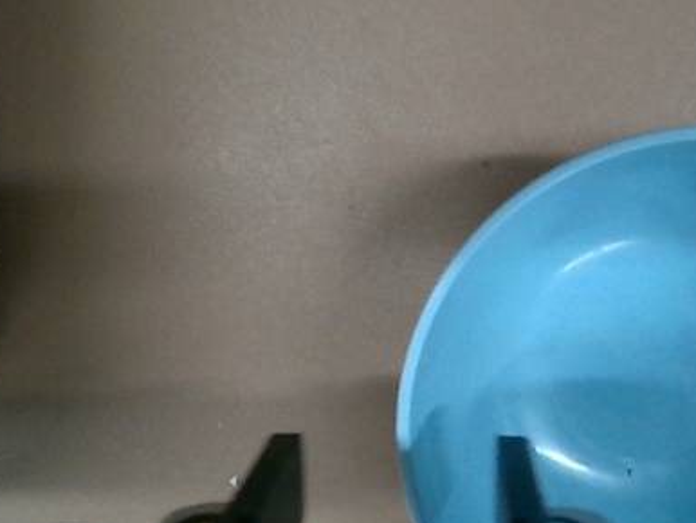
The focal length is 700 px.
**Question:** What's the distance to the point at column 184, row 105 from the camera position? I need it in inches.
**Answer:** 8 inches

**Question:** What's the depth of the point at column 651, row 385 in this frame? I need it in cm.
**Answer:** 19 centimeters

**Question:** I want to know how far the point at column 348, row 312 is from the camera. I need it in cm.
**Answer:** 20 centimeters

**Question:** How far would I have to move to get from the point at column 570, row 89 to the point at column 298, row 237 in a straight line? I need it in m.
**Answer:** 0.09 meters

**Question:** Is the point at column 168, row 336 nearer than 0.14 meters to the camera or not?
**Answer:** No

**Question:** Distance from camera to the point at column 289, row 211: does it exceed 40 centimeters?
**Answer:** No

